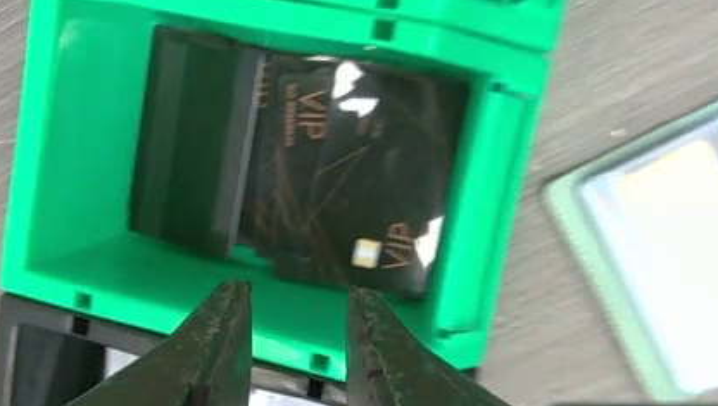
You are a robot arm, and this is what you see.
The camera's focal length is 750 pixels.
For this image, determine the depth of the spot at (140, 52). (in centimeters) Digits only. 31.2
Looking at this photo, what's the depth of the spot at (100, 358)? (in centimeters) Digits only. 30.7
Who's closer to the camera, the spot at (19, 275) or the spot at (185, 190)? spot at (19, 275)
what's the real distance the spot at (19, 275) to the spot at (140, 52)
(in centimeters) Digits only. 10.7
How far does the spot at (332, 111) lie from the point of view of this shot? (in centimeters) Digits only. 30.1
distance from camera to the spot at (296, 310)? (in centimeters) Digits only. 28.2
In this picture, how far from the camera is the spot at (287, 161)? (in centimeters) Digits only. 30.8
